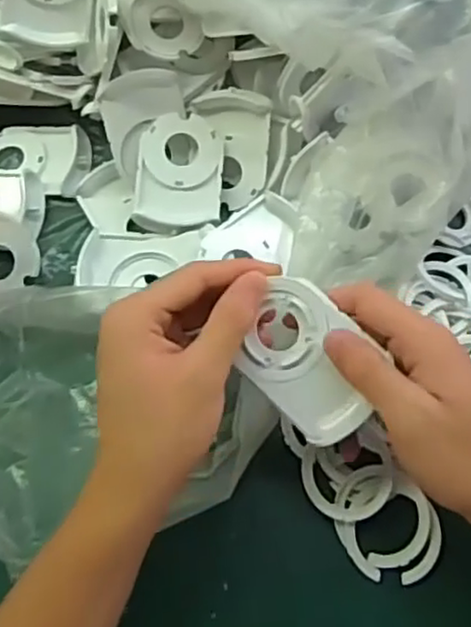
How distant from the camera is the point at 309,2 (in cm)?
35.6

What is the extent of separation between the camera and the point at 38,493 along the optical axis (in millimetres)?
381

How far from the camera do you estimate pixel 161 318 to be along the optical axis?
1.045 ft

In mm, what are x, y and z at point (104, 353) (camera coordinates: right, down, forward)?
(-61, 17, 319)

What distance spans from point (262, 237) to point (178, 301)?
13.6cm

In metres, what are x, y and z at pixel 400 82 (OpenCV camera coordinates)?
(0.101, -0.141, 0.385)

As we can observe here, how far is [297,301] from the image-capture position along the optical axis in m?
0.331

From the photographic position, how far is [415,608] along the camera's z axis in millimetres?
370

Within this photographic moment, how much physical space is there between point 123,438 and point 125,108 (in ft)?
0.794

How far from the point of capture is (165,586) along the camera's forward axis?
0.380 m

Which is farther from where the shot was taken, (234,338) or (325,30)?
(325,30)

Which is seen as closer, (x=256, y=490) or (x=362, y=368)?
(x=362, y=368)

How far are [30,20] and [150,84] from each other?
8.9 cm

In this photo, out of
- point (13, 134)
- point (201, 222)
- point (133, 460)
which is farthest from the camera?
point (13, 134)

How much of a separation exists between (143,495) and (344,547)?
0.133m

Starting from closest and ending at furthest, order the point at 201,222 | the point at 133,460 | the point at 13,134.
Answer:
the point at 133,460 < the point at 201,222 < the point at 13,134

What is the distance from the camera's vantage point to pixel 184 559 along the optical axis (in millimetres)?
384

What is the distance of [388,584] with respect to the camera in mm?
375

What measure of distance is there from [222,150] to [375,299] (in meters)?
0.184

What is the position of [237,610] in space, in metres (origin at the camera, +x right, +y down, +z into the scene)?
(0.002, 0.155, 0.381)

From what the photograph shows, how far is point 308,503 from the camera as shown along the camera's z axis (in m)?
0.390

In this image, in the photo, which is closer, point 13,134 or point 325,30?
point 325,30

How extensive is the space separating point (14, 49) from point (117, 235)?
14.4cm
